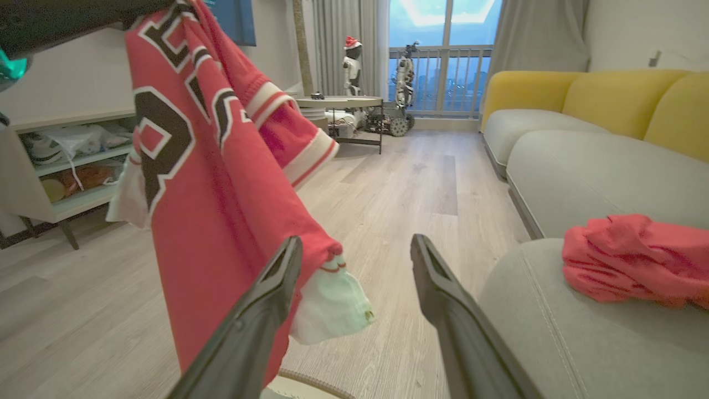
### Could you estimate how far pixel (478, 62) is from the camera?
341.4cm

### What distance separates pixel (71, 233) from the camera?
114.8cm

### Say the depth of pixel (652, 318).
30.0cm

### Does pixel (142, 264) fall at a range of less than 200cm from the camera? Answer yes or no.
yes

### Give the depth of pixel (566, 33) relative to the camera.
271.1cm

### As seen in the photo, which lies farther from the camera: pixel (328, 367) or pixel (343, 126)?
pixel (343, 126)

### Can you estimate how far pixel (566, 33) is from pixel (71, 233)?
410.3cm

